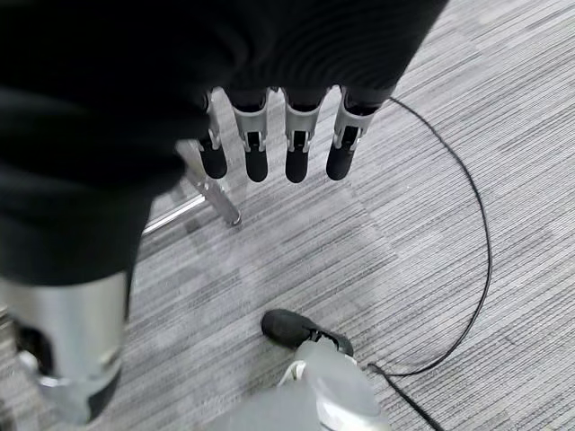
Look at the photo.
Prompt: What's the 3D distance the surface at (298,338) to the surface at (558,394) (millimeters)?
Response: 492 millimeters

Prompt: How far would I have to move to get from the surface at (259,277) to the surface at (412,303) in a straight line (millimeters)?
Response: 320 millimeters

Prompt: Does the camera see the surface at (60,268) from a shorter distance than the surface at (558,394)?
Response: Yes

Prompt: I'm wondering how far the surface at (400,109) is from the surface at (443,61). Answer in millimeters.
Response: 174 millimeters

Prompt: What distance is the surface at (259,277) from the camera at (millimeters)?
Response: 618 millimeters

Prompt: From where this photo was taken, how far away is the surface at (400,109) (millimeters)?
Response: 679 millimeters

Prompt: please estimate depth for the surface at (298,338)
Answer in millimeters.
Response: 542 millimeters

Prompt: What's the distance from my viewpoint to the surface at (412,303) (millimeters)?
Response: 577 millimeters

